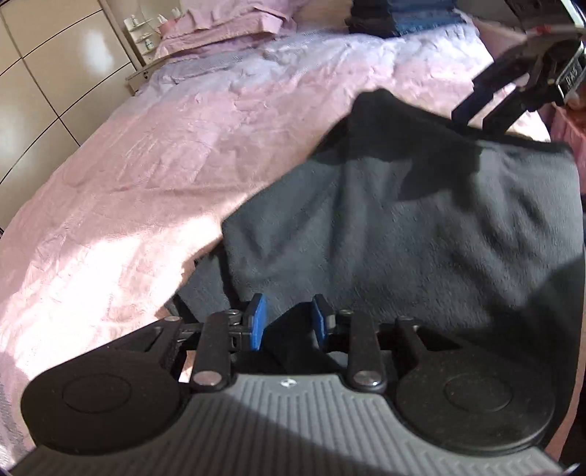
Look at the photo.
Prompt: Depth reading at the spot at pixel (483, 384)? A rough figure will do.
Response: 5 centimeters or so.

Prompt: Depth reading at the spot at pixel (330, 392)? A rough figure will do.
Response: 6 centimeters or so.

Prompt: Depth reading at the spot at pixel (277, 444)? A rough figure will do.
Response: 4 centimeters or so.

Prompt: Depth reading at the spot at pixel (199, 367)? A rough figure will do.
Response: 6 centimeters or so.

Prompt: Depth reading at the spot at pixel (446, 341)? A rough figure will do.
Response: 7 centimeters or so.

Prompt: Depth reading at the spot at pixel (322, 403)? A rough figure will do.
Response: 5 centimeters or so.

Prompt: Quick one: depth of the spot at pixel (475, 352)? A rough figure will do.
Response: The camera is 6 centimeters from the spot at pixel (475, 352).

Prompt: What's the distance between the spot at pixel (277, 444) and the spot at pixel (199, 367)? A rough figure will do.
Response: About 3 centimeters apart.

